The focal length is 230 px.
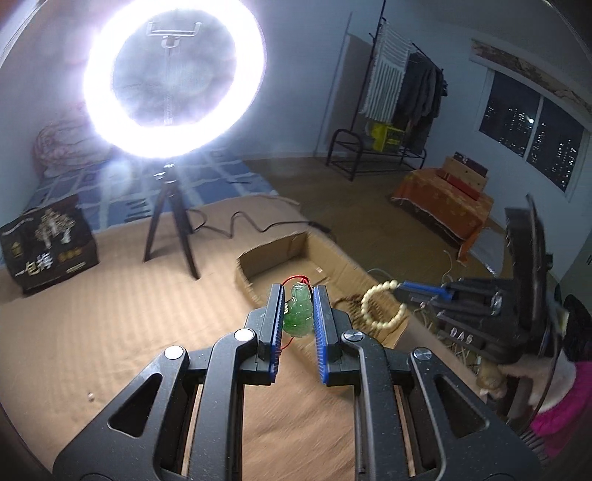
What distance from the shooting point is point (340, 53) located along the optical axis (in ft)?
5.06

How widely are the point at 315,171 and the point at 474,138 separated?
2.28 m

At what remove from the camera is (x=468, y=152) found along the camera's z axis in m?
2.21

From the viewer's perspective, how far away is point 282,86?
4.987 feet

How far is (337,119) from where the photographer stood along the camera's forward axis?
2.02 metres

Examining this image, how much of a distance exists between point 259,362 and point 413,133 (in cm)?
257.4

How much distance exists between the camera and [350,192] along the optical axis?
1.62 metres

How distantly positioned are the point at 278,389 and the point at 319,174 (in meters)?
1.70

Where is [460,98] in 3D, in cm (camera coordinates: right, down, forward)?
(214.8, -177.0, 199.9)

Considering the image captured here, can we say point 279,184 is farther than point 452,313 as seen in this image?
Yes

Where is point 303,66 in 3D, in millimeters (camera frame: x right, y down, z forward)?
(59, -1352, 1486)

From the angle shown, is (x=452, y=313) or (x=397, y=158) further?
(x=397, y=158)

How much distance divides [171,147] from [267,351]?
1.033ft

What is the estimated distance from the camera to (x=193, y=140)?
0.947ft

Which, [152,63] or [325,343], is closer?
[325,343]

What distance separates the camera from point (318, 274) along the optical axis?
431 millimetres

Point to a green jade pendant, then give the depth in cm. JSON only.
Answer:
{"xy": [298, 313], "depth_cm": 11.0}

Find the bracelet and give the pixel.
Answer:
[381, 309]

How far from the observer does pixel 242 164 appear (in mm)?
860
